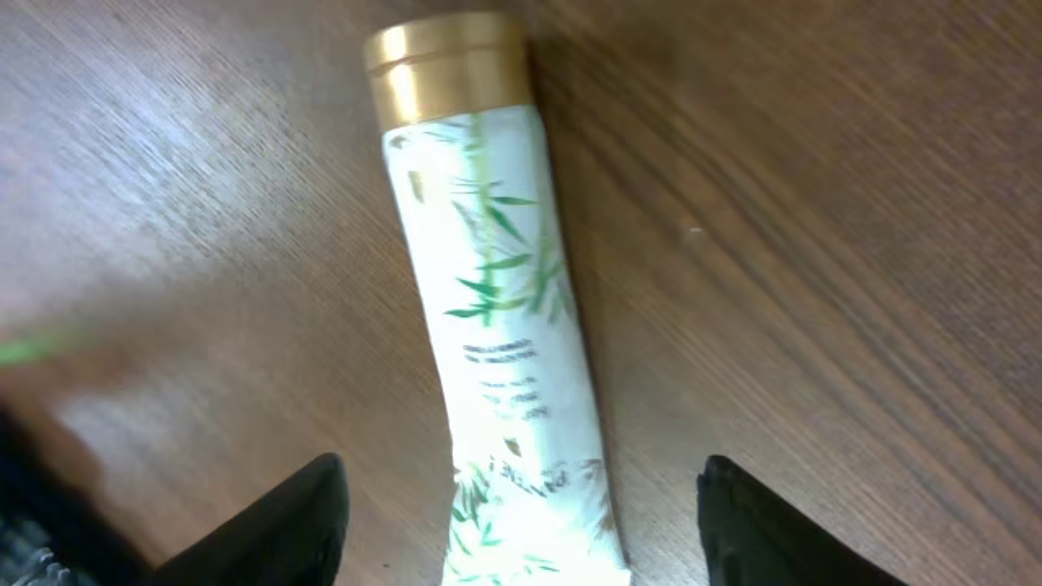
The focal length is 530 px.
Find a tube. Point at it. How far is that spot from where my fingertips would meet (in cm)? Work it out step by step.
Where the fingertips would meet: at (515, 485), depth ~ 9.5 cm
Tube: at (533, 536), depth ~ 18.0 cm
Ahead = object depth - fingertip depth = 18.0 - 9.5 = 8.5 cm
Right of the fingertips ~ 0.6 cm
Down from the fingertips ~ 4.9 cm
Distance = sqrt(ahead**2 + right**2 + down**2) = sqrt(8.5**2 + 0.6**2 + 4.9**2) = 9.8 cm
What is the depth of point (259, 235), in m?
0.226
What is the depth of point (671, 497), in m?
0.202
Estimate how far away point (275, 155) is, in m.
0.216
